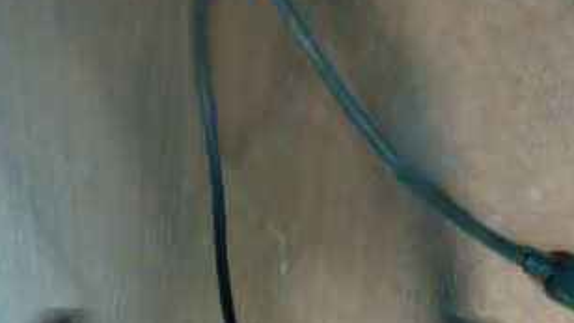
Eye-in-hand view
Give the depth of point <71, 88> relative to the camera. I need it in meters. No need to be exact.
0.33
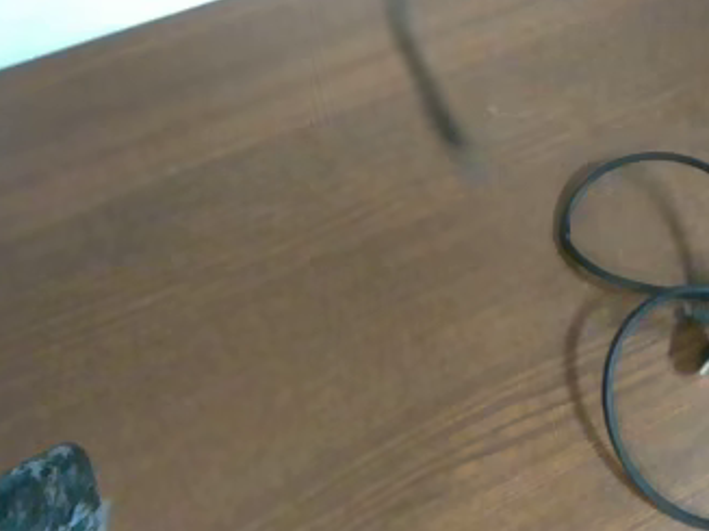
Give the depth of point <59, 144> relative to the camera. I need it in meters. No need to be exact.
0.53
